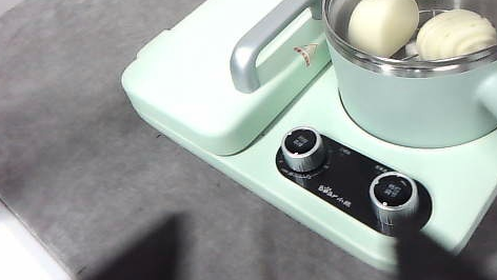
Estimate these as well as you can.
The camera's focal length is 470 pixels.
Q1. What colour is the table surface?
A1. Grey

Q2. In which direction and by how much should the end effector translate sideways to align with the smooth bun at (380, 22) (cm)? Positive means left.
A2. -7.7

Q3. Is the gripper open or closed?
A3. The gripper is open.

Q4. How far does the ridged bun at (456, 34) sit from the gripper fingertips (cm)?
A4. 27.8

Q5. From the jaws, how far left or right is the small steamer at (434, 96) (cm)? Use signs: + is left.
A5. -10.3

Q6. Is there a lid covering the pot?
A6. No, it's uncovered.

